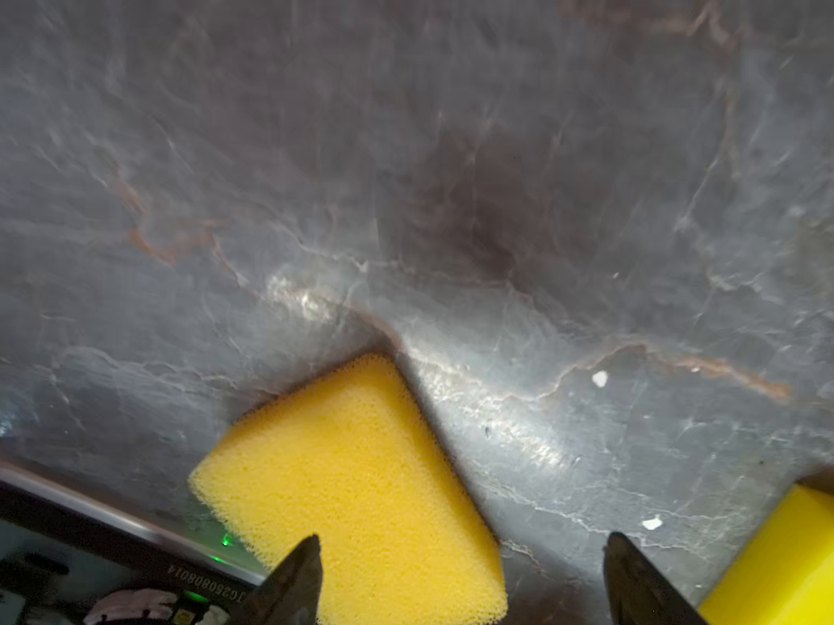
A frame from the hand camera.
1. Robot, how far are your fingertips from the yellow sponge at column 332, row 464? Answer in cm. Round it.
5 centimetres.
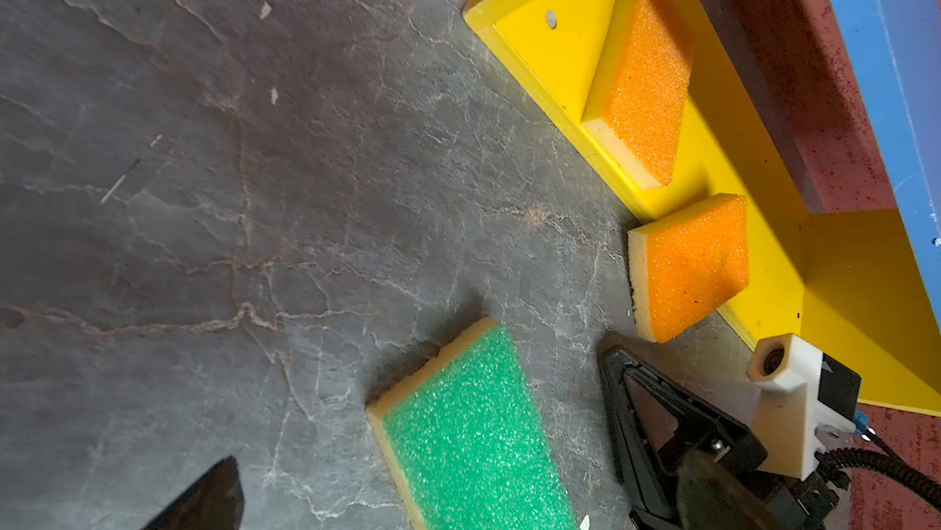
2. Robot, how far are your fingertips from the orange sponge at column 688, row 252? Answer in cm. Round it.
26 centimetres.
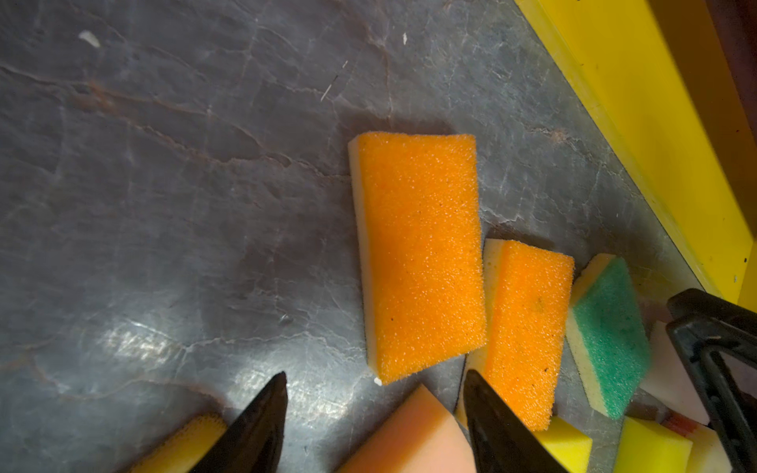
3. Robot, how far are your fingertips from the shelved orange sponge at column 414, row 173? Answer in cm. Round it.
9 centimetres.
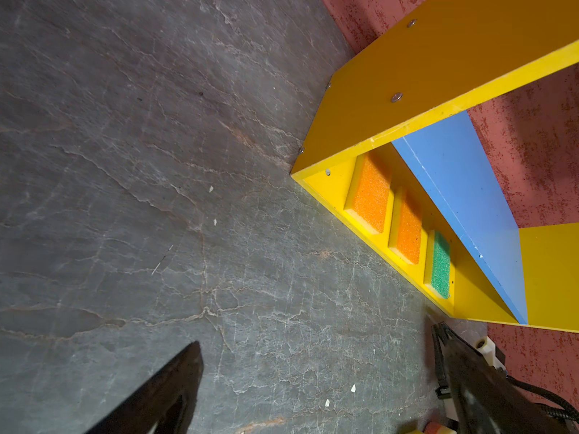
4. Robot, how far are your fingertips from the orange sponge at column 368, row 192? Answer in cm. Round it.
28 centimetres.
